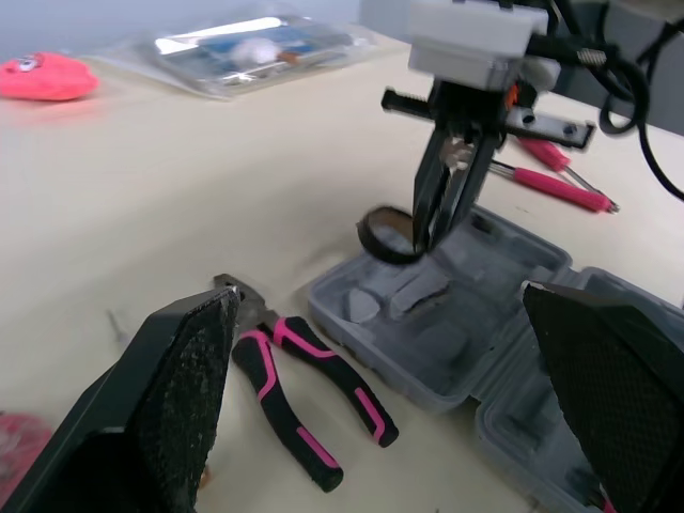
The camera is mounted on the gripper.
What depth does the camera see the moulded tray at (x=502, y=278) at in inches? Use a full sentence. Answer: The camera is separated from the moulded tray at (x=502, y=278) by 12 inches.
How far does the spot at (x=398, y=478) lie from the point of view of this shot in inches? Use a full sentence. Answer: The estimated depth of the spot at (x=398, y=478) from the camera is 8 inches.
Could you estimate how far the spot at (x=502, y=182) is from the camera in inches? Use a full sentence. Answer: Measured from the camera, the spot at (x=502, y=182) is 18 inches away.
I need the actual distance from the spot at (x=25, y=93) to the moulded tray at (x=502, y=278), not the on-screen one. I need it in inches. Use a full sentence. Answer: Taking depth into account, the spot at (x=25, y=93) and the moulded tray at (x=502, y=278) are 22 inches apart.
So how much further back is the spot at (x=463, y=428) than the spot at (x=133, y=348), then in inches? Use a full sentence. Answer: The spot at (x=463, y=428) sits deeper in the scene than the spot at (x=133, y=348), by 6 inches.
What distance is the spot at (x=25, y=93) from the camera at in inches? Use a full sentence. Answer: Along the camera's viewing axis, the spot at (x=25, y=93) is 19 inches out.
Depth estimate for the spot at (x=220, y=249), please. I need it in inches. Use a full sentence. Answer: The spot at (x=220, y=249) lies at roughly 13 inches from the camera.
Say whether the spot at (x=608, y=389) is located less than 2.1 inches from the camera that shot this. Yes or no? Answer: No.
